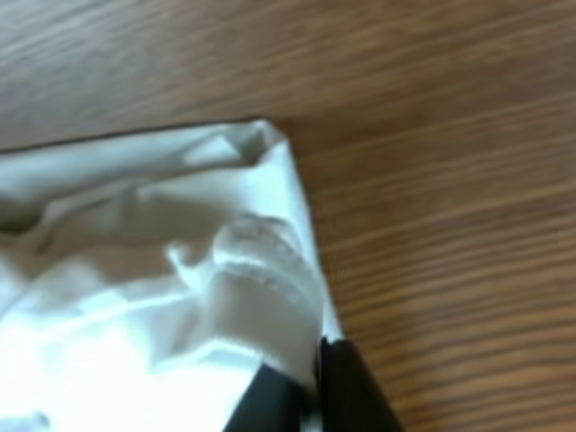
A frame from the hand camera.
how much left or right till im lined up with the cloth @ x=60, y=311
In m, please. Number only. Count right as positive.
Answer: -0.076
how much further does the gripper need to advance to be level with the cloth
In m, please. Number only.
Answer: 0.061
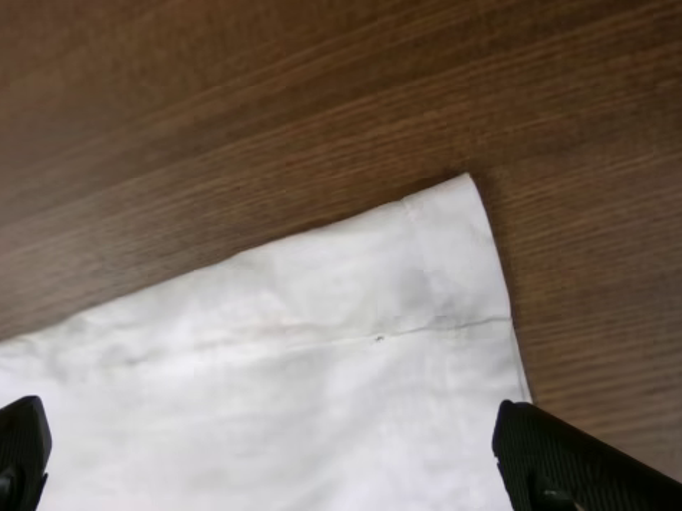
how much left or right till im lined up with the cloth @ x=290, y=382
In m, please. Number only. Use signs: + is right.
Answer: 0.003
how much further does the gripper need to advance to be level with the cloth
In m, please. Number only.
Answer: 0.083
